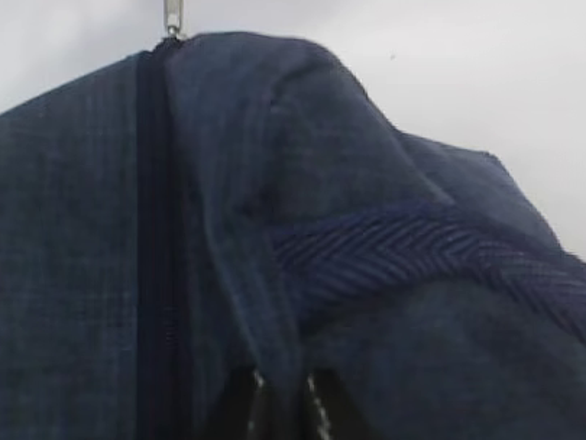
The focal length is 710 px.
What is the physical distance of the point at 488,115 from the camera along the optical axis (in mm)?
274

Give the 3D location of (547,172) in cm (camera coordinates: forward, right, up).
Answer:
(25.6, 9.0, 1.7)

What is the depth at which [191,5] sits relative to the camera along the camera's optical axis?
0.376 metres

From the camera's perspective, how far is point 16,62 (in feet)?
1.447

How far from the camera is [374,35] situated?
311 millimetres

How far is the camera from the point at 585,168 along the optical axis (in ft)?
0.821

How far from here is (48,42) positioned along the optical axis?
43.0 centimetres

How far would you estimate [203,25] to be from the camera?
1.207 feet

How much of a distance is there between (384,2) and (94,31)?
18.2 cm

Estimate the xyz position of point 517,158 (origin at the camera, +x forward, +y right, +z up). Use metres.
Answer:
(0.263, 0.082, 0.022)

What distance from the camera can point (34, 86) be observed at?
1.395 ft

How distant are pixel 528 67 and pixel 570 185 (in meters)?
0.050

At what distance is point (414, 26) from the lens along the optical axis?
30.1cm

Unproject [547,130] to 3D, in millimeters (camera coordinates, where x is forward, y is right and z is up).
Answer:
(261, 92, 32)
